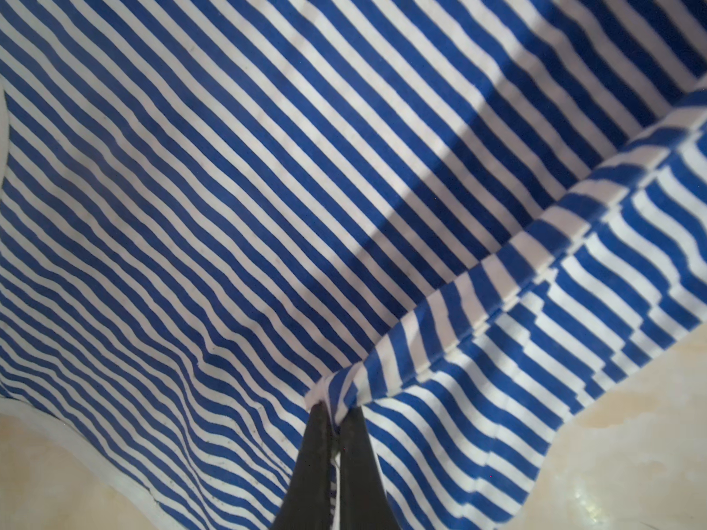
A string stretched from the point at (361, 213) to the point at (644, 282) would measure 0.10 metres.
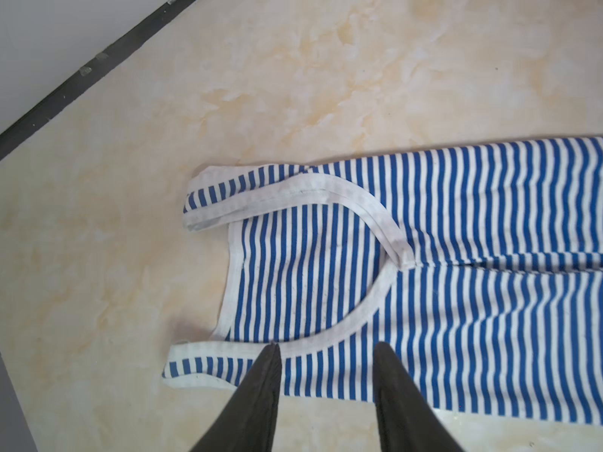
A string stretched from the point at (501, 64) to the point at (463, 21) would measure 0.05 metres.
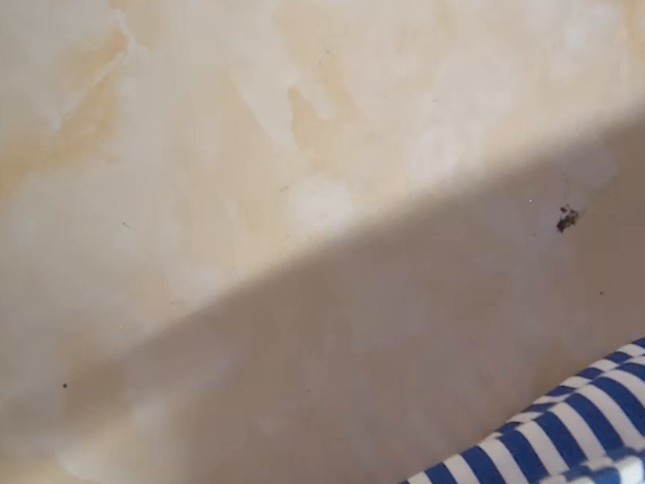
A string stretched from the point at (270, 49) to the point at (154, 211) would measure 0.05 metres.
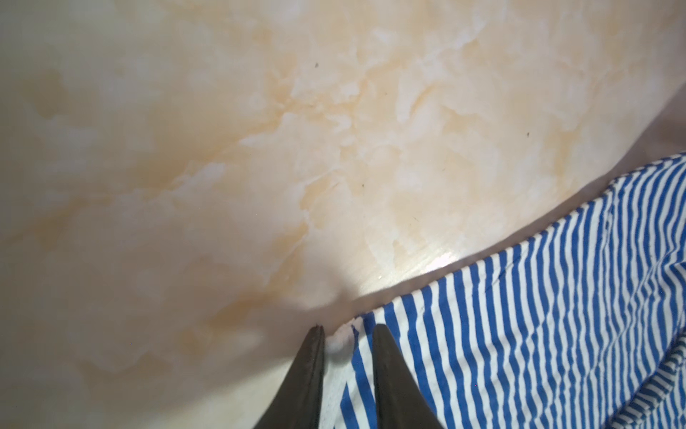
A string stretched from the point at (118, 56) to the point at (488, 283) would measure 0.17 metres.
